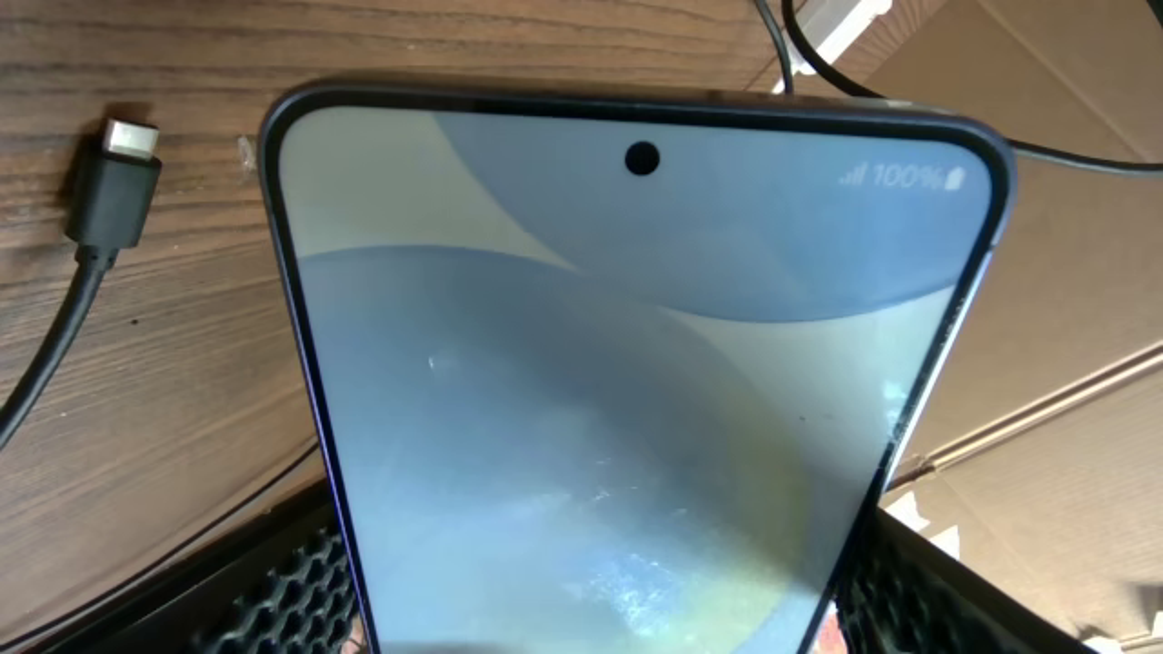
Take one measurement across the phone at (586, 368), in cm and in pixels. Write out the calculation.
Real size ≈ 7.6 cm
Edges: (304, 366), (934, 372)
Size in the image = √((934 − 304)² + (372 − 366)²) = 630 px
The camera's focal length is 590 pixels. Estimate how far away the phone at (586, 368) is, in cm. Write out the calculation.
Distance = focal length × real size / size in the image = 590 × 7.6 / 630 = 7.1 cm
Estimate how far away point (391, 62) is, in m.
0.150
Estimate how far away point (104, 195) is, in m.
0.114
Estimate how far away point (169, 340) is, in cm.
18.1
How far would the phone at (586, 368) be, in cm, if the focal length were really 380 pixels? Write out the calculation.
Distance = focal length × real size / size in the image = 380 × 7.6 / 630 = 4.6 cm
